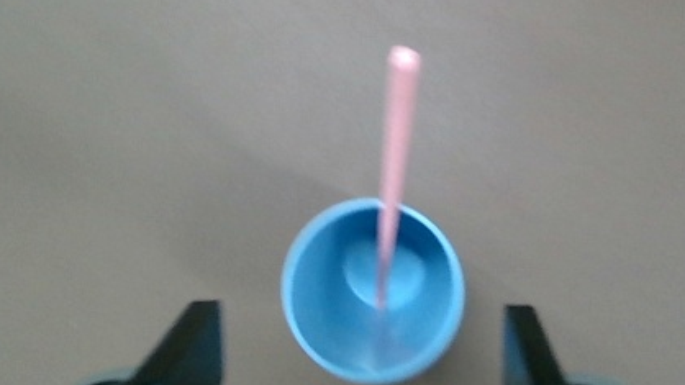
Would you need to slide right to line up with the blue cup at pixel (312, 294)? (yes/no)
No
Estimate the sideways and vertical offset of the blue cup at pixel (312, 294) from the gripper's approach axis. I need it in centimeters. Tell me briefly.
You'd move 3.6 cm left and 5.4 cm down.
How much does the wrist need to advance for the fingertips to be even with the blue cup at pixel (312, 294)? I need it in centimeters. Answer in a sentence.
Measured along the approach axis, the fingertips are short of the blue cup at pixel (312, 294) by 14.7 cm.
